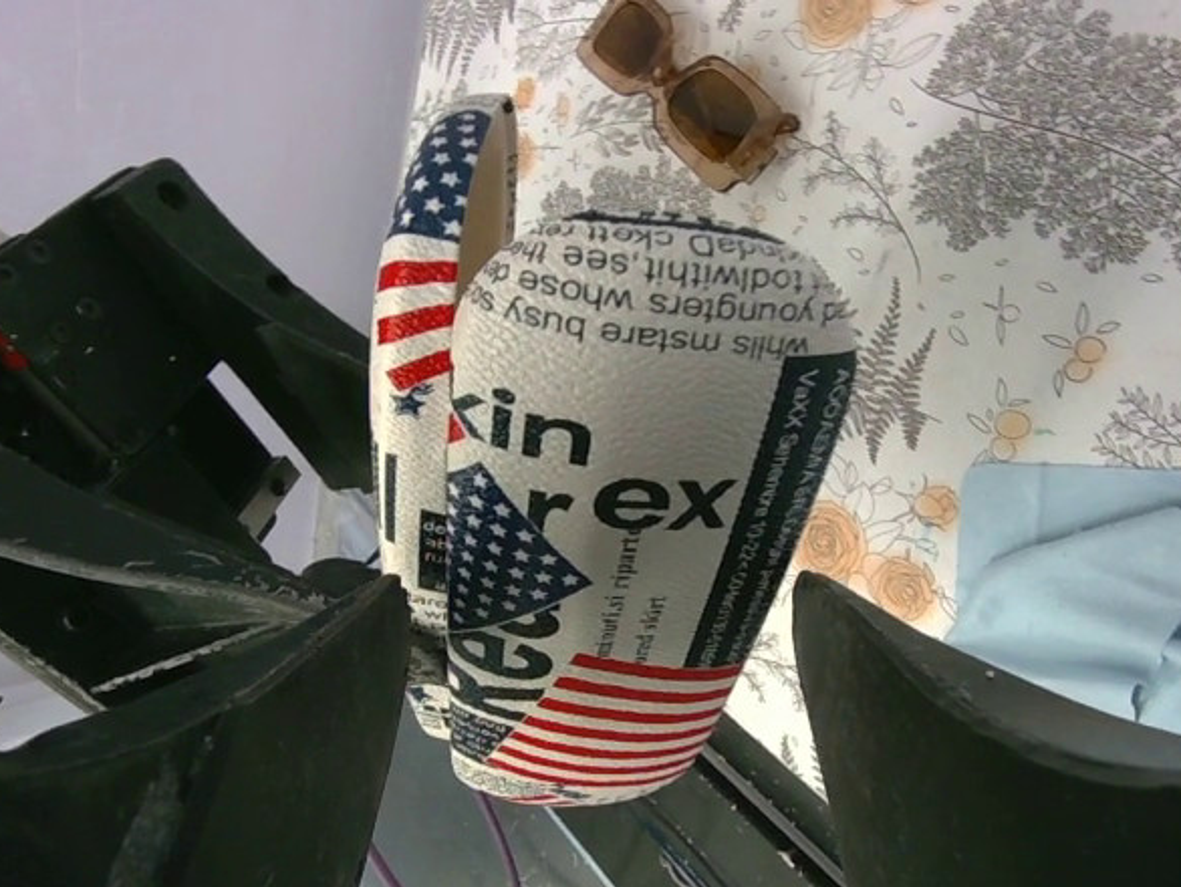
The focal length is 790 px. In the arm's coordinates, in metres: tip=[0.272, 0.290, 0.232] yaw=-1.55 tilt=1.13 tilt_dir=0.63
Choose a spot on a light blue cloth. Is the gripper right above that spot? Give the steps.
Light blue cloth: pixel (1097, 573)
Where the gripper would land: (1058, 526)
Gap right in the picture ≈ 0.017 m
Gap up in the picture ≈ -0.014 m
Picture right, in the arm's axes = (cos(yaw), sin(yaw)) = (cos(-1.55), sin(-1.55)) = (0.021, -1.000)
Picture up, in the arm's axes = (-sin(yaw), cos(yaw)) = (1.000, 0.021)
Move = gap right · picture right + gap up · picture up = 0.017 · (0.021, -1.000) + (-0.014) · (1.000, 0.021) = (-0.014, -0.017) m
New position = tip + move = (0.272, 0.290) + (-0.014, -0.017) = (0.258, 0.273) m
Distance to move = √((-0.014)² + (-0.017)²) = 0.022 m
Lined up (within 0.02 m)? 0.022 ≥ 0.02, so no
